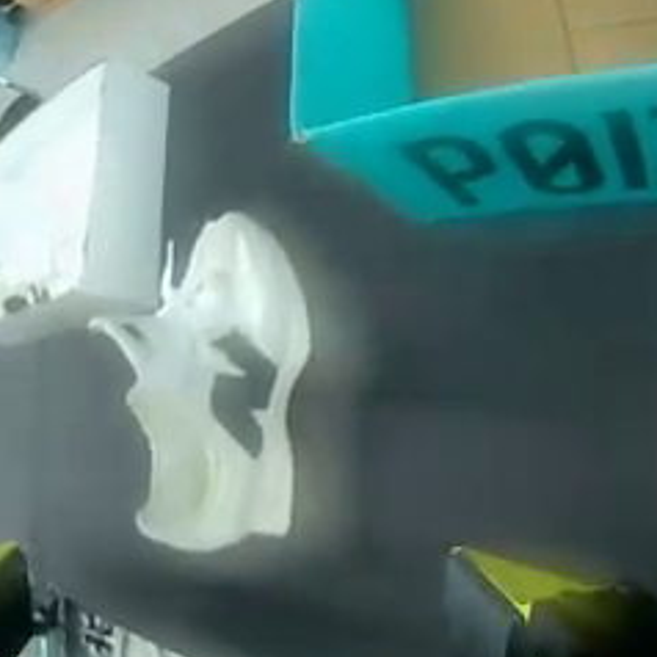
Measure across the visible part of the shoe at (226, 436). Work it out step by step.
Actual size: about 23.3 cm
Endpoints: (187, 265), (249, 534)
Size in the image = sqrt((249 - 187)^2 + (534 - 265)^2) = 276 px
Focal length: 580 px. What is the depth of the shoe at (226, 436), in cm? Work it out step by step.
Distance = focal length * actual size / size in the image = 580 * 23.3 / 276 = 49.0 cm
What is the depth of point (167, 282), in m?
0.63
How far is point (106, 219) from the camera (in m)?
0.59
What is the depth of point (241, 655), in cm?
49.4
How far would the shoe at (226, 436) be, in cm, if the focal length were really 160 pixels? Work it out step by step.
Distance = focal length * actual size / size in the image = 160 * 23.3 / 276 = 13.5 cm
